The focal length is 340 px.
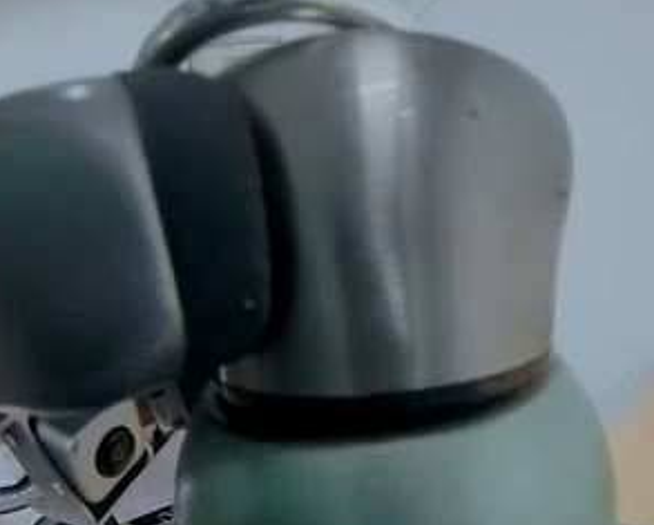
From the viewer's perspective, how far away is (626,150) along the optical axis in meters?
0.762

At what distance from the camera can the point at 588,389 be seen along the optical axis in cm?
90.4

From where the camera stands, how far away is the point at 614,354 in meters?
0.810

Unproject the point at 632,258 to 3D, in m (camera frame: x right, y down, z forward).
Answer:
(0.876, -0.074, 0.760)

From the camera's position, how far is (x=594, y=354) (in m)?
0.883

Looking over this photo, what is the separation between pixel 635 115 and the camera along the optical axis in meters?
0.721

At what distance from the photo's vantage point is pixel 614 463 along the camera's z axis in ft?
0.998

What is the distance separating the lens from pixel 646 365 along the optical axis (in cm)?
70.2

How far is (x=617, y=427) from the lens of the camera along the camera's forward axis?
0.378 meters

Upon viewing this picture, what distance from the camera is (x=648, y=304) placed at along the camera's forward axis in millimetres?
709
